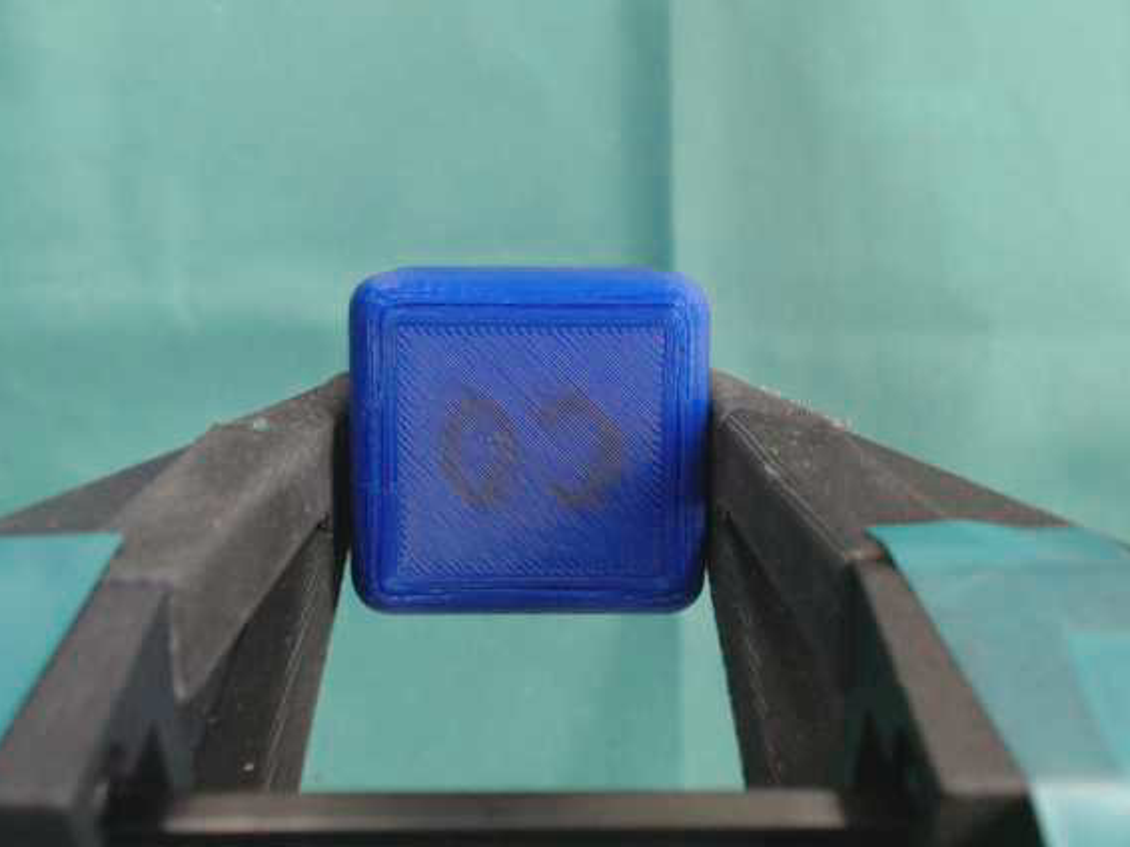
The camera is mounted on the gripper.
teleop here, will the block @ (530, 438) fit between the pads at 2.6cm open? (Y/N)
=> N
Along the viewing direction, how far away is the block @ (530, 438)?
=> 14.6cm
